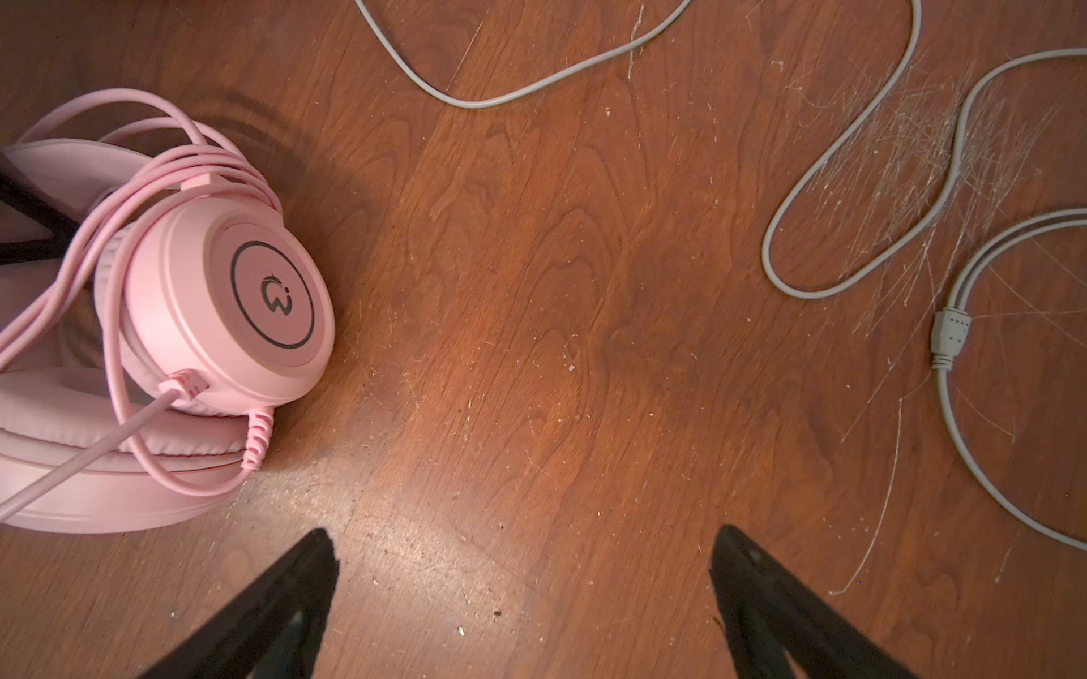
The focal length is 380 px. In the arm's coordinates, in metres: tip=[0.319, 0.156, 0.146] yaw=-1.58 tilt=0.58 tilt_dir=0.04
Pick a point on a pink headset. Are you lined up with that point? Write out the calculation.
Pink headset: pixel (213, 307)
Going straight down, the gripper lands at: (524, 446)
Offset right in the picture ≈ -0.122 m
Offset up in the picture ≈ 0.066 m
Picture right, in the arm's axes = (cos(yaw), sin(yaw)) = (cos(-1.58), sin(-1.58)) = (-0.009, -1.000)
Picture up, in the arm's axes = (-sin(yaw), cos(yaw)) = (1.000, -0.009)
Move = offset right · picture right + offset up · picture up = -0.122 · (-0.009, -1.000) + 0.066 · (1.000, -0.009) = (0.067, 0.121) m
New position = tip + move = (0.319, 0.156) + (0.067, 0.121) = (0.386, 0.277) m
Distance to move = √(0.067² + 0.121²) = 0.138 m
Lined up (within 0.02 m)? 0.138 ≥ 0.02, so no
